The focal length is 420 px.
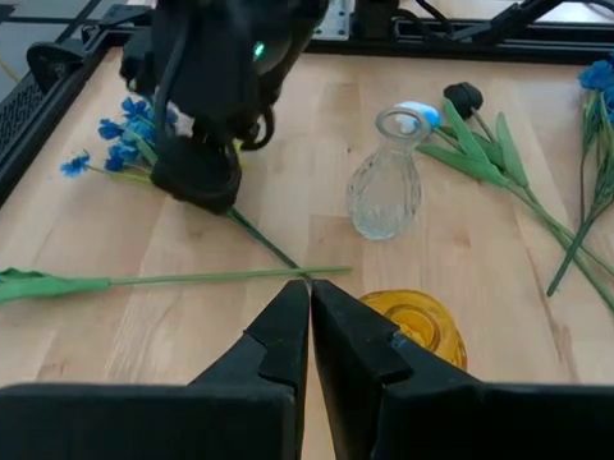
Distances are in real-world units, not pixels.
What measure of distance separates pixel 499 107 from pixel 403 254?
25.3cm

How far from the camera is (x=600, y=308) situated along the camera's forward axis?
341 millimetres

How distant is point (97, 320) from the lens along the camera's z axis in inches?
12.30

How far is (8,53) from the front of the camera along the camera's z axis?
2.174 m

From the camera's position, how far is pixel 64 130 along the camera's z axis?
1.479 feet

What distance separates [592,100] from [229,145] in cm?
41.4

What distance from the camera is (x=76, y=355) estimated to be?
0.965ft

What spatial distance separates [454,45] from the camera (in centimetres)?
55.1

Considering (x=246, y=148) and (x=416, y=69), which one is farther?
(x=416, y=69)

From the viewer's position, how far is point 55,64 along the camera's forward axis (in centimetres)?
50.4

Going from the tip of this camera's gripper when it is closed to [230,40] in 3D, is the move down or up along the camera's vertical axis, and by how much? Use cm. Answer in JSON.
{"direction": "up", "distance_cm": 11.8}

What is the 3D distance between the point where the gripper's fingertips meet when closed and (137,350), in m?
0.240

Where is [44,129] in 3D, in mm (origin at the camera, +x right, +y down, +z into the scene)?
(-294, -113, 438)

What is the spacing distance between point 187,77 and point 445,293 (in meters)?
0.253

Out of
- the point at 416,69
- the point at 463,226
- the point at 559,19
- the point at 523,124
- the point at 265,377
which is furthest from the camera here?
the point at 559,19

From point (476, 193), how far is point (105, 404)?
1.387 feet

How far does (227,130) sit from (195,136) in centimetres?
2.4

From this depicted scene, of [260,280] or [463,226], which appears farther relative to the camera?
[463,226]

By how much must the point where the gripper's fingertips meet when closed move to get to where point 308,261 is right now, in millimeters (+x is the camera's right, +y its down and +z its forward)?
(1, 7, 247)

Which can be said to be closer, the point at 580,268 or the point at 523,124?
the point at 580,268

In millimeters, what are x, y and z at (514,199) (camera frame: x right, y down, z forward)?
(196, -28, 410)

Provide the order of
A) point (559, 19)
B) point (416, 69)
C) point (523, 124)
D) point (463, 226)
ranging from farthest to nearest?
point (559, 19), point (416, 69), point (523, 124), point (463, 226)

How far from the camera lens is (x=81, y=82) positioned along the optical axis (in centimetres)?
49.9

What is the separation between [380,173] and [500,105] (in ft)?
0.875

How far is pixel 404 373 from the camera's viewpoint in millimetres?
62

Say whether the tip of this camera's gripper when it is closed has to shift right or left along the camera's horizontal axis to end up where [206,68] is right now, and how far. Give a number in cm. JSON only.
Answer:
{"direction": "left", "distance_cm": 5.5}

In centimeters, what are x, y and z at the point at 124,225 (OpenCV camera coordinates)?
(-17.0, -0.4, 37.2)
